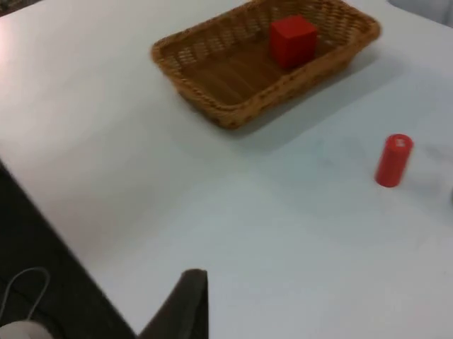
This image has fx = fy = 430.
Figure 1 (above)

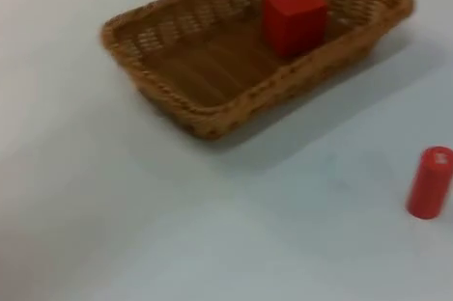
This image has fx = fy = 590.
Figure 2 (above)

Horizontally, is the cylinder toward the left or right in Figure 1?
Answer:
right
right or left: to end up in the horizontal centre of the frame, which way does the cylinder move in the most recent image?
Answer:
left
